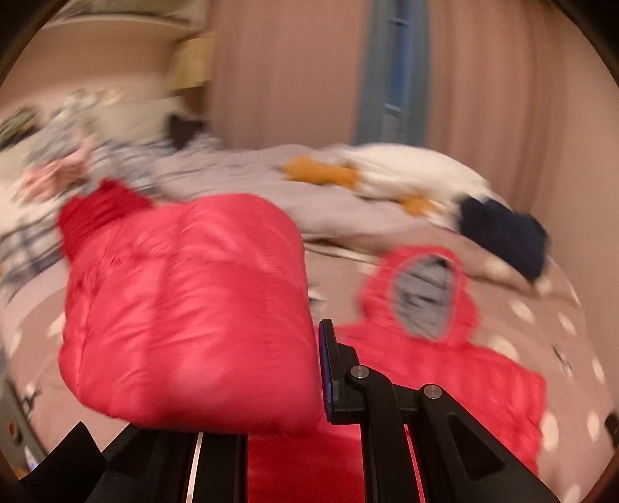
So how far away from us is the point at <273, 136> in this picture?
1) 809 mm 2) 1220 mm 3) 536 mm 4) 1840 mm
2

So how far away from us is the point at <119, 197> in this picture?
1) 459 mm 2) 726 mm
1

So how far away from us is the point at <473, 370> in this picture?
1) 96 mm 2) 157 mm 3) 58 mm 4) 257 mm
4

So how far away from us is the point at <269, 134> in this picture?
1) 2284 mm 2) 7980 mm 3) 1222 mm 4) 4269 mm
3

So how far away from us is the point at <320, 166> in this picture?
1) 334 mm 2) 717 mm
2

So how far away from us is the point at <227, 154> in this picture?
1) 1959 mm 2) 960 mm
2

